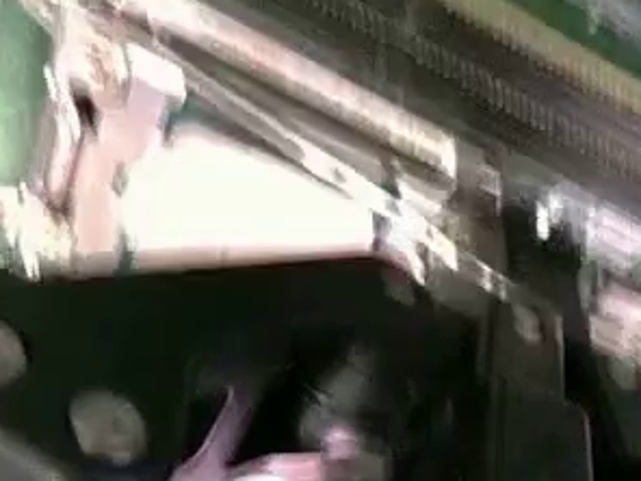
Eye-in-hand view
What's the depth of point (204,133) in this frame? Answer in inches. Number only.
6.0
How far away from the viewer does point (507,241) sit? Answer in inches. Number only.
5.5
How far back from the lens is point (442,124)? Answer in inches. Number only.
5.8
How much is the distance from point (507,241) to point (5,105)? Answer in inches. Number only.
3.8
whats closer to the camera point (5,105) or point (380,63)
point (380,63)
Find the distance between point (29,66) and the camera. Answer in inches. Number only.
6.4
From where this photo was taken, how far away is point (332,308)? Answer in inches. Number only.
4.1
